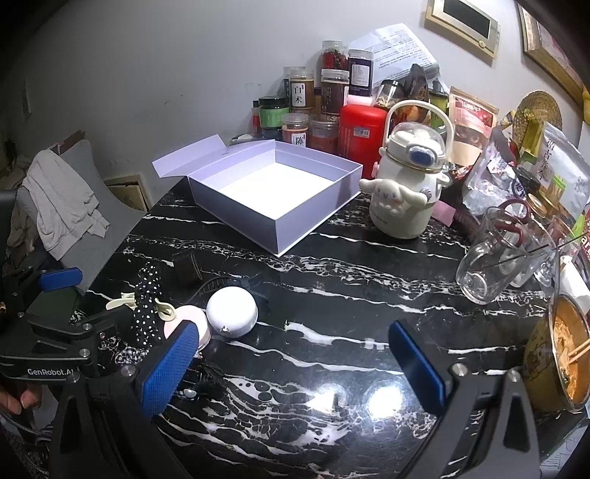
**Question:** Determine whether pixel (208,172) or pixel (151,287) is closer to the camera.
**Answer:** pixel (151,287)

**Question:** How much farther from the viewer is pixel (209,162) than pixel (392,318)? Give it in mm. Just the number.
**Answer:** 174

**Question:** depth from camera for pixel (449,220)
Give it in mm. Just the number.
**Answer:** 337

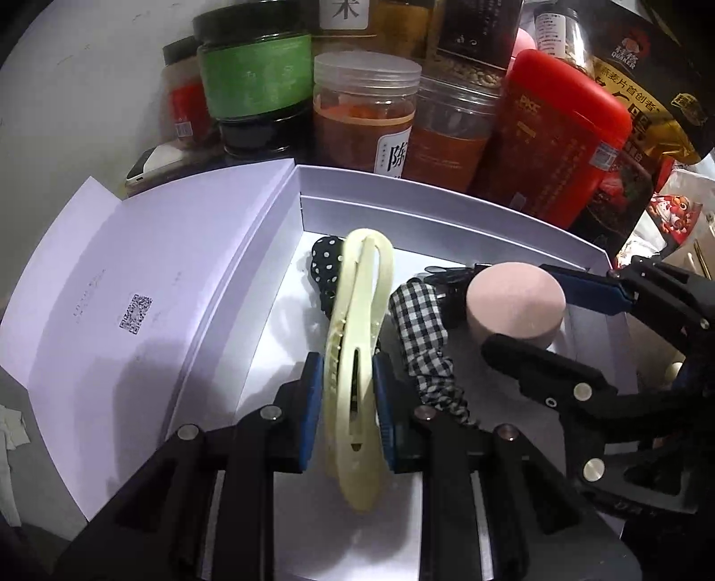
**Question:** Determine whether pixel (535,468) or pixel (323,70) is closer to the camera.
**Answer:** pixel (535,468)

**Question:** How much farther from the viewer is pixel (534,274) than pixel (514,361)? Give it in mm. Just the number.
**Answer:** 23

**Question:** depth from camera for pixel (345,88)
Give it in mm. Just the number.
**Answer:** 111

